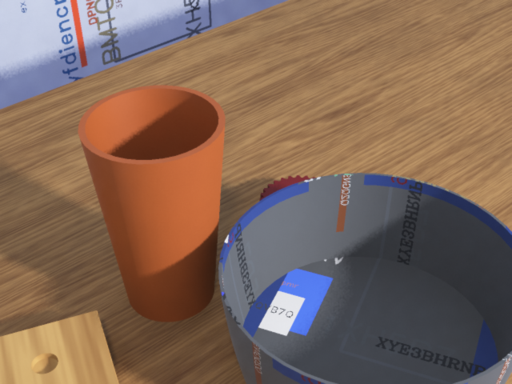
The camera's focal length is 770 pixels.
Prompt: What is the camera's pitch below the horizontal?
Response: 38°

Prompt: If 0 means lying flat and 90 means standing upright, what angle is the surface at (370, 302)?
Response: 0°

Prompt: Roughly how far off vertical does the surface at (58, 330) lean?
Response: 90°

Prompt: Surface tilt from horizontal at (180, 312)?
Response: 85°

